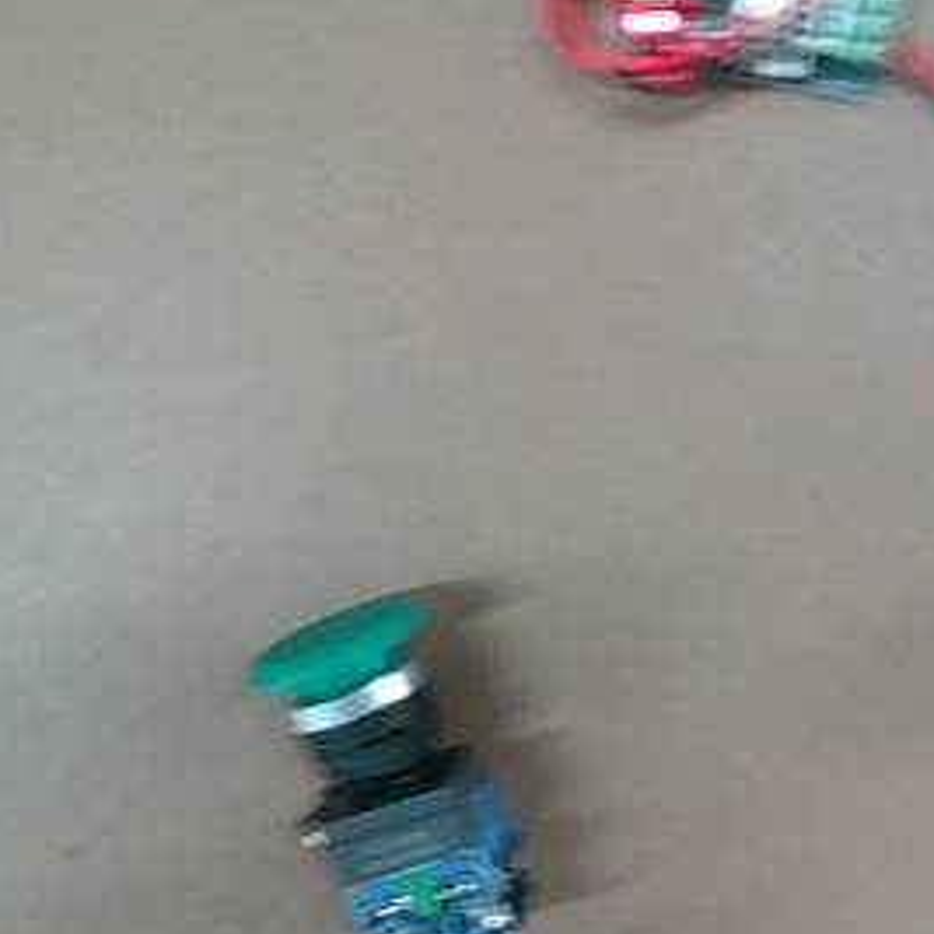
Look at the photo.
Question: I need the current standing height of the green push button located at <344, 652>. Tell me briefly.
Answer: Its top is 3 cm up.

